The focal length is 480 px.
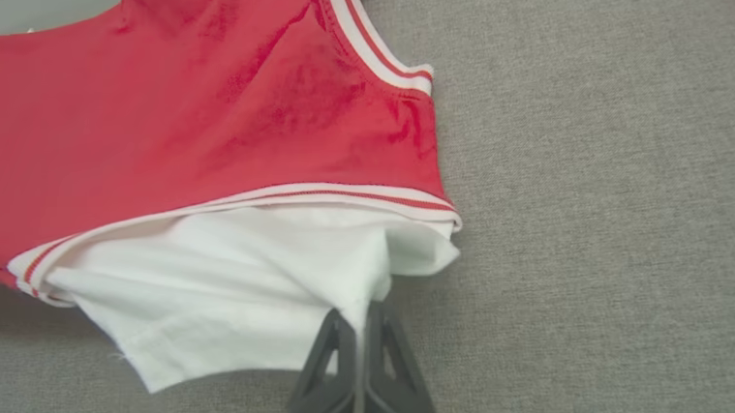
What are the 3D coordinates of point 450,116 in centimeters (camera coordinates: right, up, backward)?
(3.9, 4.2, -23.6)

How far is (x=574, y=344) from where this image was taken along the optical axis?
6.56 inches

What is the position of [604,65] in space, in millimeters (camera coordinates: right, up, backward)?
(108, 64, -233)

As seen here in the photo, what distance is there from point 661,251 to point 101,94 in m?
0.33

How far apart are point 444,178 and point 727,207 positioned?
4.20 inches

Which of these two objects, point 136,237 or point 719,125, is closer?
point 136,237

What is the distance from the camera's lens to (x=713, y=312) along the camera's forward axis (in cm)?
16.2

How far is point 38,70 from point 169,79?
0.15 m

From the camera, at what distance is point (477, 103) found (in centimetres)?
23.7

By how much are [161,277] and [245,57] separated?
0.18 m

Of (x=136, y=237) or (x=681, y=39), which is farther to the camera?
(x=681, y=39)

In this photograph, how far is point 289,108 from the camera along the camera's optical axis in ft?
0.80

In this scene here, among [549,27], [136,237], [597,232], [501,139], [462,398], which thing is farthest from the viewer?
[549,27]

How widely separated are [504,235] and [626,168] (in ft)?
0.18

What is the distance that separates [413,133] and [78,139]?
0.20 meters

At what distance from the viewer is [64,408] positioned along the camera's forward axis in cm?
20.2

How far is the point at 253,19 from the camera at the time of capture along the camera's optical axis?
0.998 feet

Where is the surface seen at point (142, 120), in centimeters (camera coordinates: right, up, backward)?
(-13.1, 5.0, -28.2)

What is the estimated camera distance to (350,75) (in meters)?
0.25

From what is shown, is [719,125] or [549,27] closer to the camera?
[719,125]

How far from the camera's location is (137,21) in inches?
14.55

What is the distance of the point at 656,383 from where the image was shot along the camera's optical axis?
15.4cm

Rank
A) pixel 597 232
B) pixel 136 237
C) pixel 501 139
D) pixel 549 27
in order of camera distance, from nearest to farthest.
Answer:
pixel 136 237 → pixel 597 232 → pixel 501 139 → pixel 549 27
